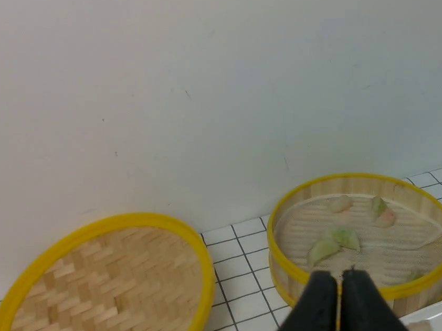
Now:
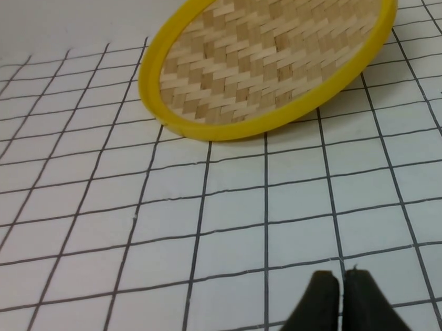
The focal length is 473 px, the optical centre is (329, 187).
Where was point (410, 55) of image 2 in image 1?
[228, 296]
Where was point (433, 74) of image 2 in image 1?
[247, 317]
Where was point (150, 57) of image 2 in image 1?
out of view
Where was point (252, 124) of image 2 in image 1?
out of view
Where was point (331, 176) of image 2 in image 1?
out of view
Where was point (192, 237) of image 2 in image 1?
out of view
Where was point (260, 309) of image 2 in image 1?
out of view
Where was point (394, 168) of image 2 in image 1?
out of view
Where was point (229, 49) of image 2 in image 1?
[73, 311]
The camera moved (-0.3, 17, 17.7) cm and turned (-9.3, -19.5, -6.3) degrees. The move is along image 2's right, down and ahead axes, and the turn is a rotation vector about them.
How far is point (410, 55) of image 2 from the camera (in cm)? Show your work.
Match in image 1: (228, 296)
Lens distortion: small
Corrected for the turn = (228, 296) rotated by (9.3, 19.5, 6.3) degrees = (385, 213)
Parallax in y = 213 - 55 = 158 px
Pixels from centre = 213 - 187 = 26 px
Depth = (focal length * move down - pixels from centre * move ahead) / parallax = (473 * 17 - 26 * 17.7) / 158 = (8041 - 460.2) / 158 = 7580.8 / 158 = 48.0 cm
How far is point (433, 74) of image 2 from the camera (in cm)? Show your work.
Match in image 1: (247, 317)
Lens distortion: small
Corrected for the turn = (247, 317) rotated by (9.3, 19.5, 6.3) degrees = (400, 236)
Parallax in y = 236 - 74 = 162 px
Pixels from centre = 236 - 187 = 49 px
Depth = (focal length * move down - pixels from centre * move ahead) / parallax = (473 * 17 - 49 * 17.7) / 162 = (8041 - 867.3) / 162 = 7173.7 / 162 = 44.3 cm
